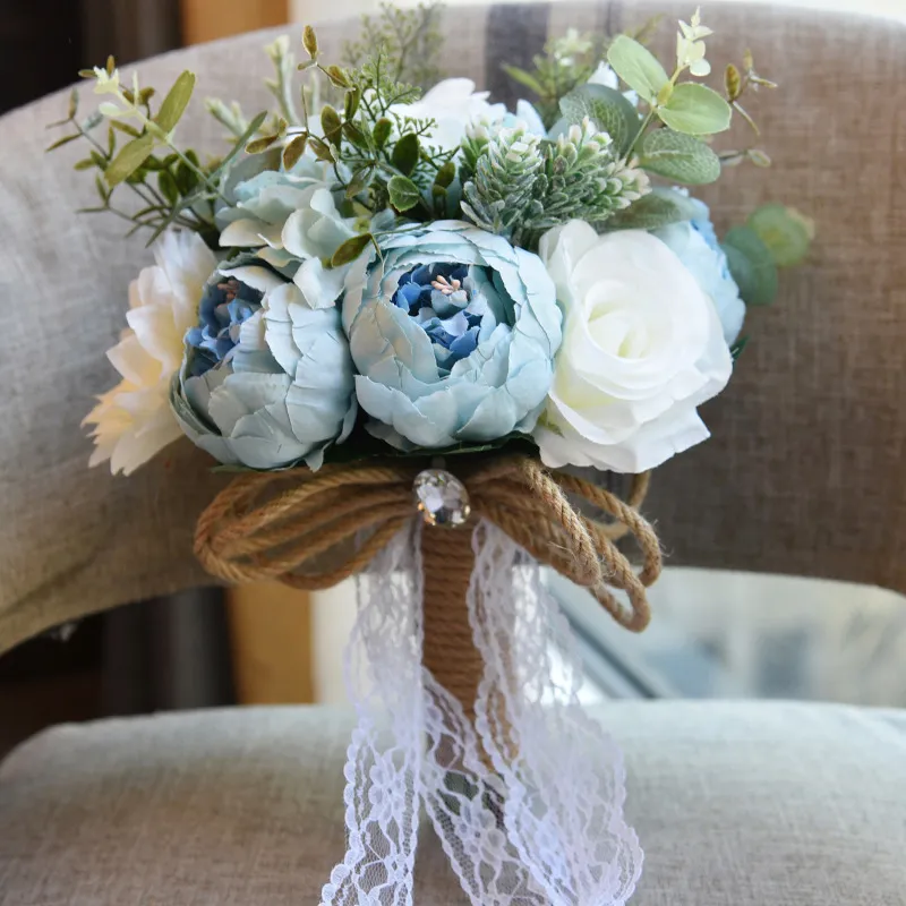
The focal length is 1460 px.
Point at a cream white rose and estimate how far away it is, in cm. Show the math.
Location: (627, 352)
Edges: (623, 232), (632, 470)
Size in pixels = √((632 − 623)² + (470 − 232)²) = 238 px
True size ≈ 8.6 cm
Distance = focal length × true size ÷ size in pixels = 1460 × 8.6 ÷ 238 = 52.8 cm
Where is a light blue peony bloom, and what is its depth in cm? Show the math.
Location: (450, 336)
Edges: (441, 221), (459, 443)
Size in pixels = √((459 − 441)² + (443 − 221)²) = 223 px
True size ≈ 7.7 cm
Distance = focal length × true size ÷ size in pixels = 1460 × 7.7 ÷ 223 = 50.4 cm
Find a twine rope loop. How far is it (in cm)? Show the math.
Location: (382, 503)
Edges: (198, 520), (654, 533)
Size in pixels = √((654 − 198)² + (533 − 520)²) = 456 px
True size ≈ 17.6 cm
Distance = focal length × true size ÷ size in pixels = 1460 × 17.6 ÷ 456 = 56.4 cm
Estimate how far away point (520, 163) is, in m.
0.505
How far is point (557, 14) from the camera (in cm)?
65.7
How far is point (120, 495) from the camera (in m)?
0.662
